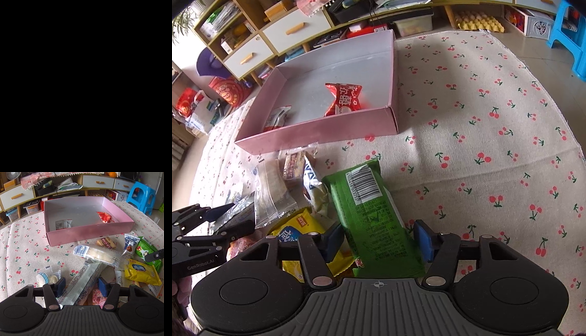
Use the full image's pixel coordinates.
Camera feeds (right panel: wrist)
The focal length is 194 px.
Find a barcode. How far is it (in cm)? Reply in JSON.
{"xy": [363, 185], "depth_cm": 14.7}
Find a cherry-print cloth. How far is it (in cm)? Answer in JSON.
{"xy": [482, 128], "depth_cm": 18.5}
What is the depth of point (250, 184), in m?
0.252
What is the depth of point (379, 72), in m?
0.271
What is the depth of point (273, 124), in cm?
26.8
